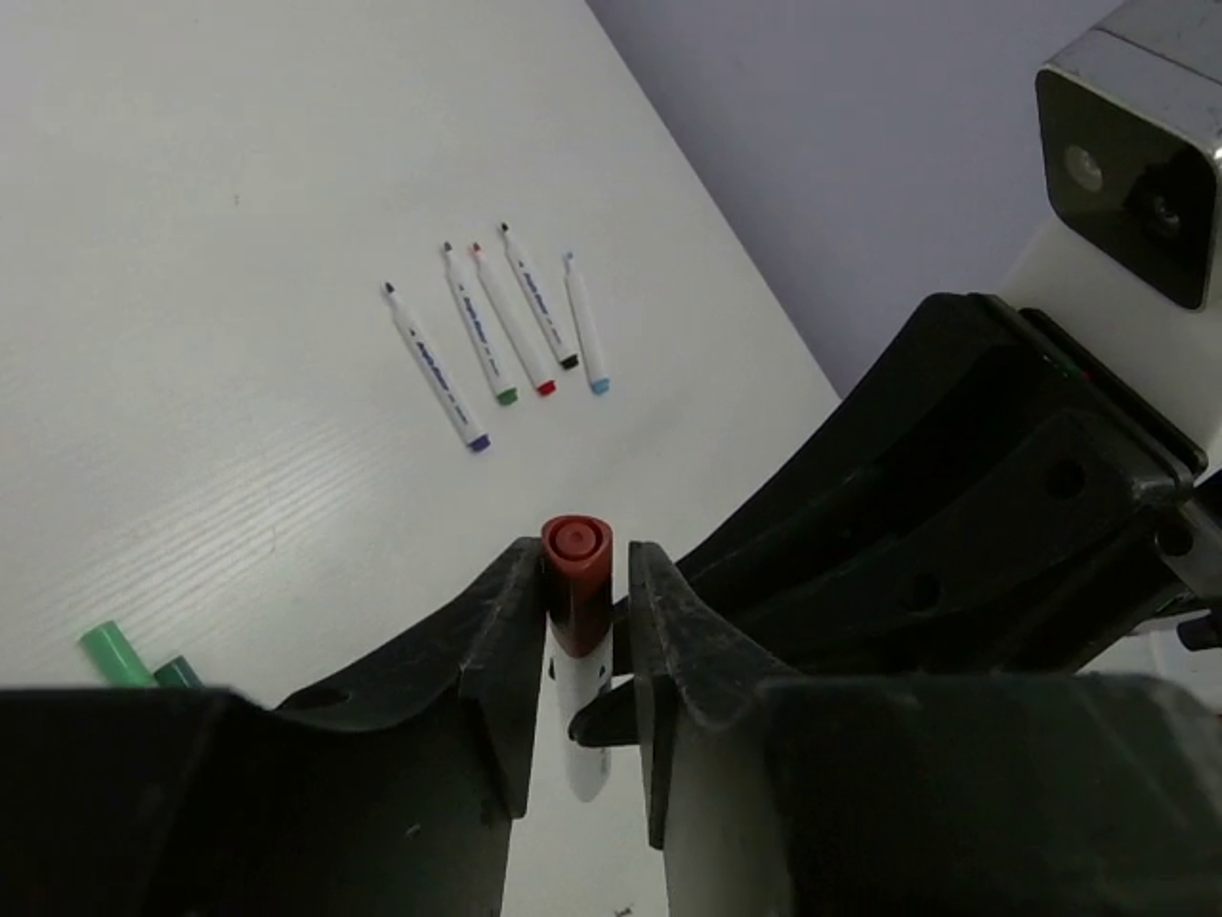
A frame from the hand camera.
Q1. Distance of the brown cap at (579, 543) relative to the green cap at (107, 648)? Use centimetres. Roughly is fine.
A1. 25 centimeters or so.

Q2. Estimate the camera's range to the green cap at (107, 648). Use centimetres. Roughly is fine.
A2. 29 centimeters, roughly.

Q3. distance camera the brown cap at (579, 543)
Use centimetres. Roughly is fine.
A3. Its depth is about 13 centimeters.

